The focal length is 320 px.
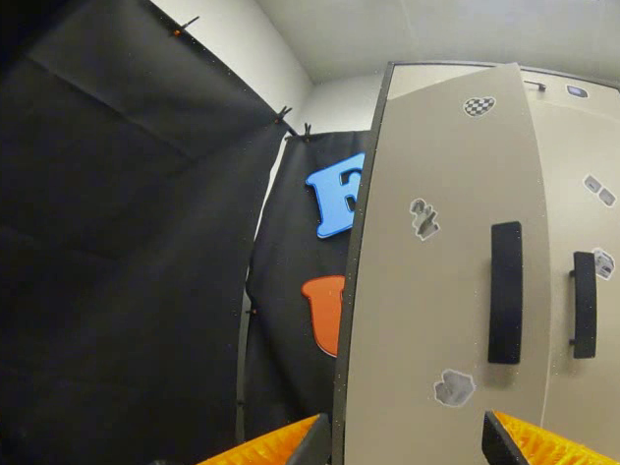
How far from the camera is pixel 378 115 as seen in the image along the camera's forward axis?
0.503 m

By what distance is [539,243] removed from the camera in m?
0.247

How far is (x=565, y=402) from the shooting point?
0.711ft

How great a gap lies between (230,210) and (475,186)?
2.622 ft

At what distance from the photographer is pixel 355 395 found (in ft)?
1.086

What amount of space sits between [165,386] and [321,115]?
1904mm

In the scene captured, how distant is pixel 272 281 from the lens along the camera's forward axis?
104.8 centimetres

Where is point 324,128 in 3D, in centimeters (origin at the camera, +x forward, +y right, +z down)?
(192.3, 5.3, -75.4)

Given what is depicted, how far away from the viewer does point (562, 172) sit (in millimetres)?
319

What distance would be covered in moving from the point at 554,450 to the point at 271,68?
6.891ft

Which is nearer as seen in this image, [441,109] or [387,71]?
[441,109]

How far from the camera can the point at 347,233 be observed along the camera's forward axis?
1.048 m

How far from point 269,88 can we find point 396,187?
65.88 inches

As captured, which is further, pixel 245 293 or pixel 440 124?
pixel 245 293

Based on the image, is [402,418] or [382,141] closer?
[402,418]

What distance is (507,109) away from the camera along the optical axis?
33.4 cm

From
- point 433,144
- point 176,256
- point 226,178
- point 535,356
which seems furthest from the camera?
point 226,178

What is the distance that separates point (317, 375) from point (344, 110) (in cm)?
174.9

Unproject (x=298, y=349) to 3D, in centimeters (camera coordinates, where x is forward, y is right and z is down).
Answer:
(93.5, -5.4, 41.1)

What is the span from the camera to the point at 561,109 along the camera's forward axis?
0.361 m

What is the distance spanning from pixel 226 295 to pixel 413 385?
750 mm

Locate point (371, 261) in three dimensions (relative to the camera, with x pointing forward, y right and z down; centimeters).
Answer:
(38.6, 7.7, 4.0)

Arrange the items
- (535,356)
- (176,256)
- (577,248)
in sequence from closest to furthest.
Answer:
(535,356) → (577,248) → (176,256)
